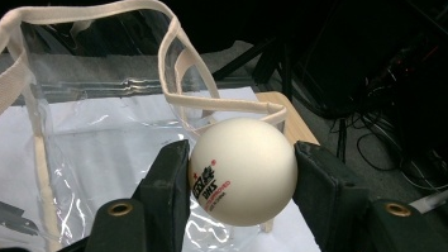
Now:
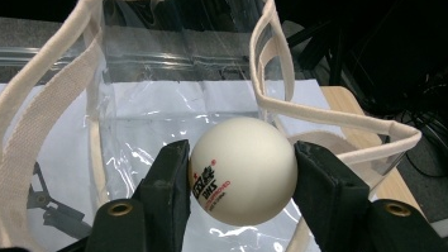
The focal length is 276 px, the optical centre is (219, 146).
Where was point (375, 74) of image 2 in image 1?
[322, 81]
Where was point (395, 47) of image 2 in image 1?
[335, 56]
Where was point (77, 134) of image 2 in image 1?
[23, 151]
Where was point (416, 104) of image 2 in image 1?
[363, 106]
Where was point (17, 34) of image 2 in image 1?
out of view
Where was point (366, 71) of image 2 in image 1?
[314, 80]
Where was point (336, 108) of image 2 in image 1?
hidden
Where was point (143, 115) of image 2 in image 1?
[87, 129]
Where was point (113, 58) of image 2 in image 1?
[45, 76]
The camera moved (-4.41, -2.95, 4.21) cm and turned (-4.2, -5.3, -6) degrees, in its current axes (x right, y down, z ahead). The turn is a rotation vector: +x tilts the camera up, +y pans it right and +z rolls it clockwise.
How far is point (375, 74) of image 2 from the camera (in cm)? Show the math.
Same point in image 1: (322, 81)
Lens distortion: small
Without the rotation = (322, 81) rotated by (4.2, 5.3, 6) degrees = (362, 69)
Shift in x = 362 - 375 = -13 px
Pixels from centre = 362 - 219 = 143 px
Depth = (focal length × move right - pixels from centre × move ahead) / shift = (276 × (-4.41) - 143 × 4.21) / (-13) = (-1217.16 - 602.03) / (-13) = -1819.19 / (-13) = 139.9 cm
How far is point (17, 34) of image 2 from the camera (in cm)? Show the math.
Same point in image 1: out of view, so can't triangulate
Depth ≈ 117.7 cm
